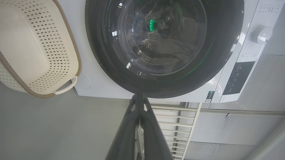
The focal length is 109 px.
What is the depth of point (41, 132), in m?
0.394
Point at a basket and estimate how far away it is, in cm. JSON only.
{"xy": [66, 51], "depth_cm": 41.9}
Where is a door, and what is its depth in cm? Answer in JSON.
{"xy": [102, 55], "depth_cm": 38.6}
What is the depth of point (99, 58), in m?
0.393
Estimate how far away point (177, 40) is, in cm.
37.9
